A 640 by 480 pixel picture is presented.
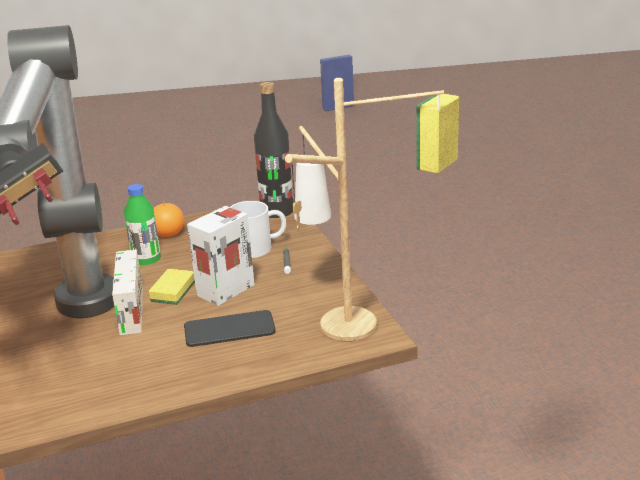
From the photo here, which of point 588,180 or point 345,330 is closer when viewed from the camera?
point 345,330

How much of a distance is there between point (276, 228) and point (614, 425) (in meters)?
1.06

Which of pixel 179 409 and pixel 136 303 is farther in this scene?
pixel 136 303

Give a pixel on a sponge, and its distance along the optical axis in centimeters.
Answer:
[172, 286], 175.4 centimeters

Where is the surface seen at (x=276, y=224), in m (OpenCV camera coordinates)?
(-0.097, -0.034, 2.024)

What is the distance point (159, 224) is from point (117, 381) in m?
0.50

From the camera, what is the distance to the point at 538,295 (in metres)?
2.95

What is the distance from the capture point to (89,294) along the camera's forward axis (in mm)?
1721

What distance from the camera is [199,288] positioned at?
1.75m

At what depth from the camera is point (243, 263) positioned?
175.1 cm

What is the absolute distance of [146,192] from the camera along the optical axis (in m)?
3.82

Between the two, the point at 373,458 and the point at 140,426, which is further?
the point at 373,458

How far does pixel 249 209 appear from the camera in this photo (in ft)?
6.33

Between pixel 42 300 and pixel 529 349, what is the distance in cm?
148.3

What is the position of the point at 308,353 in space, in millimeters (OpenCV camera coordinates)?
(-20, 196, 1577)

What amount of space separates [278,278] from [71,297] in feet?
1.31

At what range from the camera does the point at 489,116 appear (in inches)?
173.68

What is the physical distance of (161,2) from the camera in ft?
15.80
